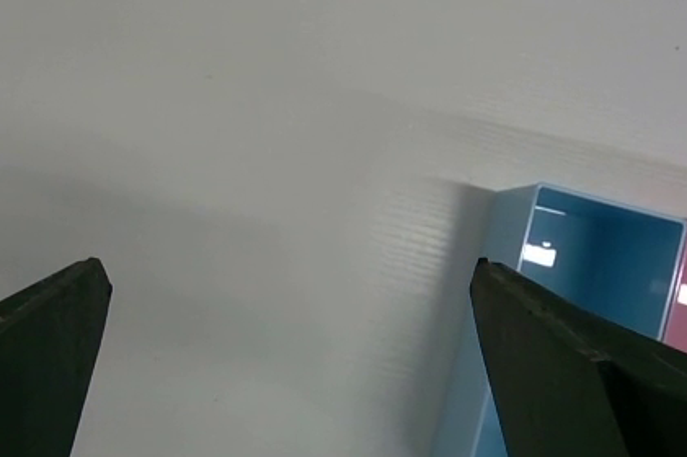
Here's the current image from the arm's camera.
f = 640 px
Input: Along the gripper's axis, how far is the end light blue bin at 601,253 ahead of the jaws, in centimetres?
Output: 12.0 centimetres
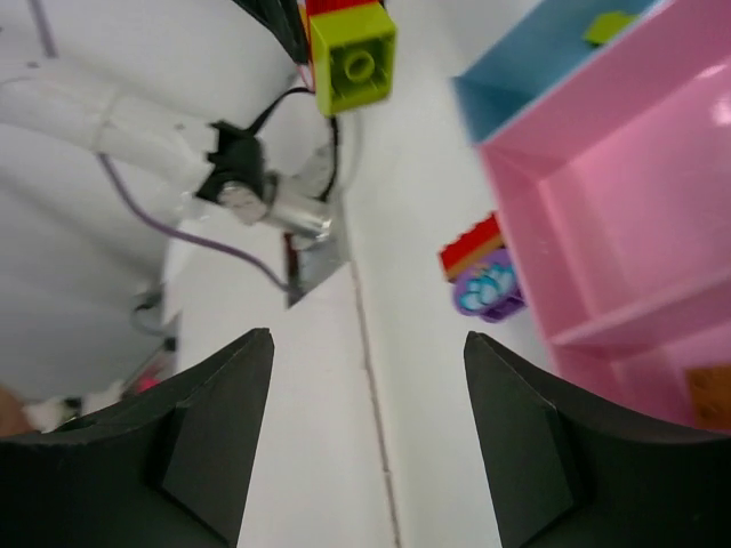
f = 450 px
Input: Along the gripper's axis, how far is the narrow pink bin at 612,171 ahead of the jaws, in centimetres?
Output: 17.5 centimetres
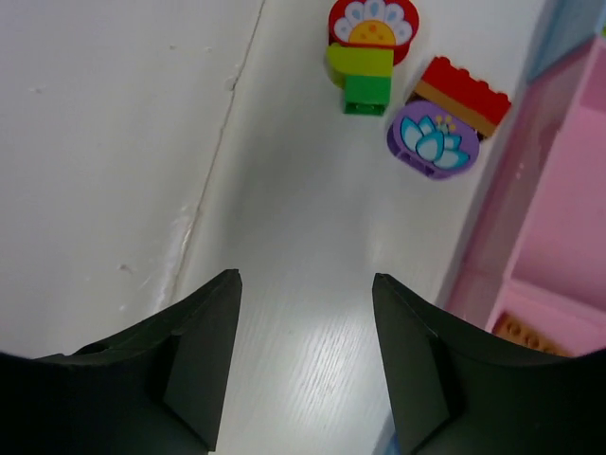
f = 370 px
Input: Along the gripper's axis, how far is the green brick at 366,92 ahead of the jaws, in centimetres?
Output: 16.2 centimetres
